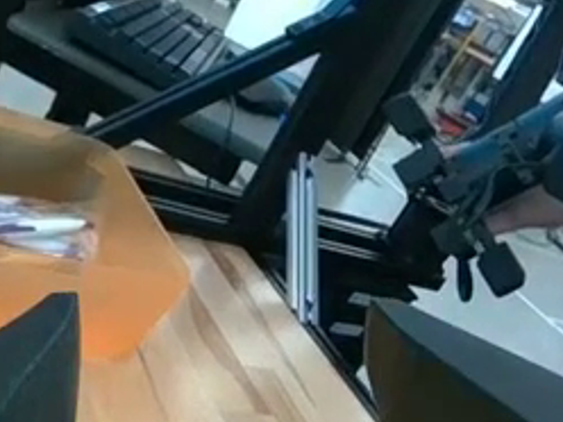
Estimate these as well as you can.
the point at 489,21 distance from lens: 4164 mm
the point at 396,314 depth from viewpoint: 102 mm
front-most of the point at 19,182, the point at 150,200: the point at 19,182
the point at 253,266 camera range: 671 mm
the point at 71,300 distance from viewpoint: 102 mm
range to the point at 119,359: 445 mm
